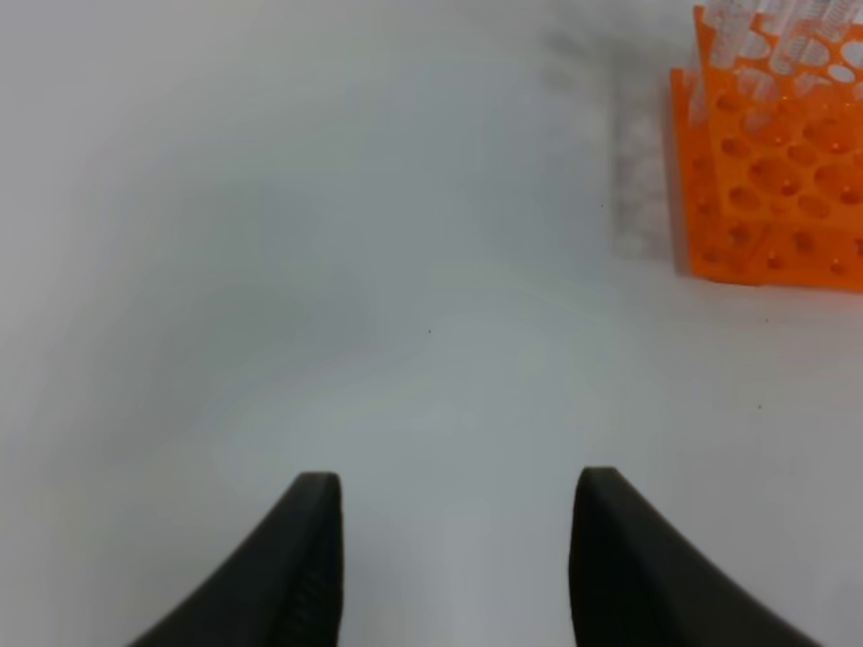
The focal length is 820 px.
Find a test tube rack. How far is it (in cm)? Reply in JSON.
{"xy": [769, 165], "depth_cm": 44.3}
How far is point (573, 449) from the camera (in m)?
0.402
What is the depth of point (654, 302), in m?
0.454
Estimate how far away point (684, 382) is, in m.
0.428
